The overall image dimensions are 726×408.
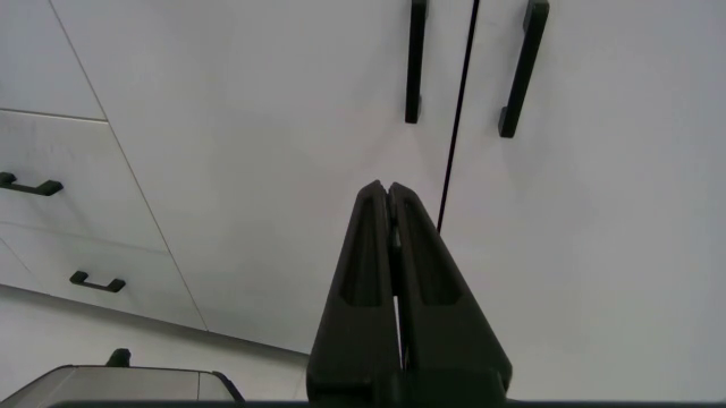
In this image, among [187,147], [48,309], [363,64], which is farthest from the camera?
[48,309]

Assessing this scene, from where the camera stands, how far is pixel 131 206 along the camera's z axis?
0.520m

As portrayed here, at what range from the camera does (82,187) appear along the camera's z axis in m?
0.517

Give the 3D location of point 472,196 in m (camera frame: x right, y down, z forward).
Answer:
(0.114, -0.009, 0.375)

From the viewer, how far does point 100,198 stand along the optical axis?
0.524m

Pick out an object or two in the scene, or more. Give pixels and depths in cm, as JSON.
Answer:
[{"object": "cupboard doors", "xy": [284, 135], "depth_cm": 39.3}]

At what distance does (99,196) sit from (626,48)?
0.633 m

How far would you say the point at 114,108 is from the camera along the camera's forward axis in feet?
1.360

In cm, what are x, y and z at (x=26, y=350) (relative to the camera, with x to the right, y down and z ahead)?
(-72.5, 31.4, 79.1)

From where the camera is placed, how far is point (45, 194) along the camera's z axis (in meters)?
0.514

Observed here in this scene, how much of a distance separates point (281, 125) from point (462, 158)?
0.187m

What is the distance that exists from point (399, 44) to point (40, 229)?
676 millimetres

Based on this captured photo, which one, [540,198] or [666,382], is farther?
[666,382]

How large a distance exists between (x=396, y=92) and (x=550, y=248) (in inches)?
9.31

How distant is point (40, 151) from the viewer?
0.490 meters

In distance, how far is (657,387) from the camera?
0.514 meters

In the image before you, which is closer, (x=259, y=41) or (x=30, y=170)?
(x=259, y=41)

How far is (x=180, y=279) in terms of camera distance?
0.611 metres
